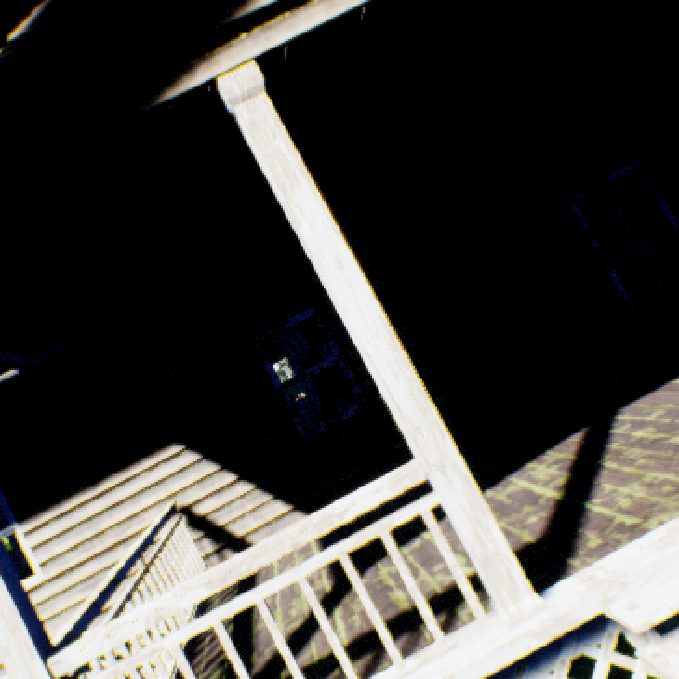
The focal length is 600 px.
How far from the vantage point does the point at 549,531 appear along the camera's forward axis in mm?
4395

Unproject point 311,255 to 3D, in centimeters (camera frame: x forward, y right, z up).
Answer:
(342, -18, 47)

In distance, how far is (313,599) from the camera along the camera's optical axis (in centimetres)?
324

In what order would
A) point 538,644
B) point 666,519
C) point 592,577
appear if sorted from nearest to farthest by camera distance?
point 538,644 → point 592,577 → point 666,519

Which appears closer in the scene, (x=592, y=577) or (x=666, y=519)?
(x=592, y=577)

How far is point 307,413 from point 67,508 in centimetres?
1081

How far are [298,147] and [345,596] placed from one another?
3.77m

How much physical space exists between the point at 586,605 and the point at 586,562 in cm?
54

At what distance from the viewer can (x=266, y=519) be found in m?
8.02

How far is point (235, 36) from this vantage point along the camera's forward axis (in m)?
3.39

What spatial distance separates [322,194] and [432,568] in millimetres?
4140

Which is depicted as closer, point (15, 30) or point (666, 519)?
point (15, 30)

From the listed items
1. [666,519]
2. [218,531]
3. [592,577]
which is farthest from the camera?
[218,531]

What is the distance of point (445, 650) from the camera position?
3.29m

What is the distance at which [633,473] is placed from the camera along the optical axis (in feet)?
15.4

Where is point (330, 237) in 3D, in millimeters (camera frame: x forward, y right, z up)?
(3366, -76, 567)

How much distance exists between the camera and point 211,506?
7.93m

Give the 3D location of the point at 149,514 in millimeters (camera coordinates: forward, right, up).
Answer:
(7809, -2628, -2398)

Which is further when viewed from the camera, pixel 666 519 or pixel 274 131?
pixel 666 519

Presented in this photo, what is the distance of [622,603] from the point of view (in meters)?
3.23

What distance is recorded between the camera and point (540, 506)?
16.0ft

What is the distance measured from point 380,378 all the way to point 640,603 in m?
1.72

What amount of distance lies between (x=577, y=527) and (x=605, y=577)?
0.93 m
